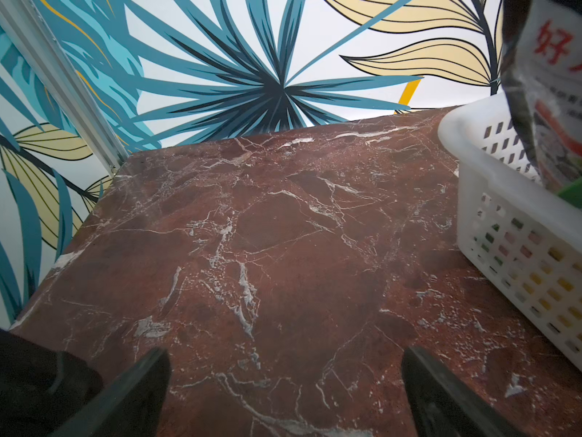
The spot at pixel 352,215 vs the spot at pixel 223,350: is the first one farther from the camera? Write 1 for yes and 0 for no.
1
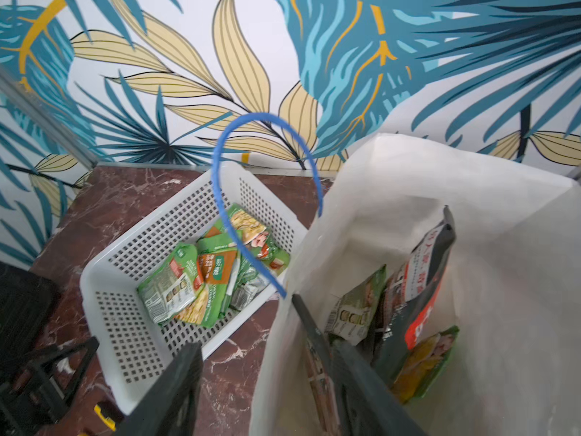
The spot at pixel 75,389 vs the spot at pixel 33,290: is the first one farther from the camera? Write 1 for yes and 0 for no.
0
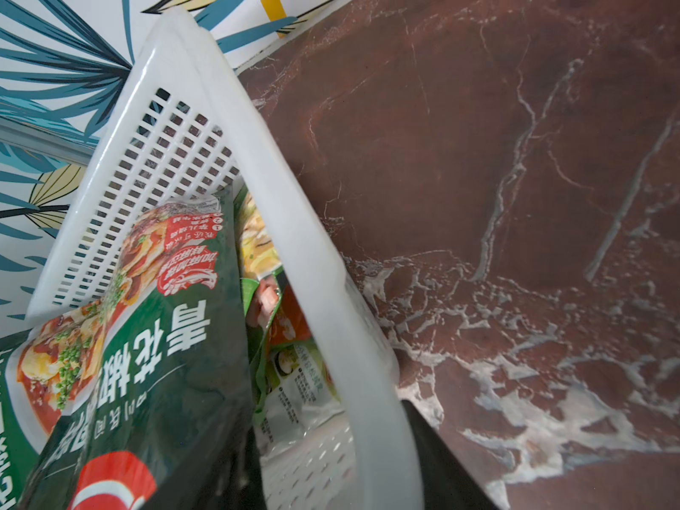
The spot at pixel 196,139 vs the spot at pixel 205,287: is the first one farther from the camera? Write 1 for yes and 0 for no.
1
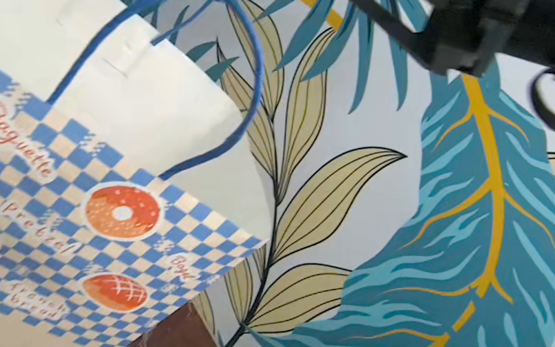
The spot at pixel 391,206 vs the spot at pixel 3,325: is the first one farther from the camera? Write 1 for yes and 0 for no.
1
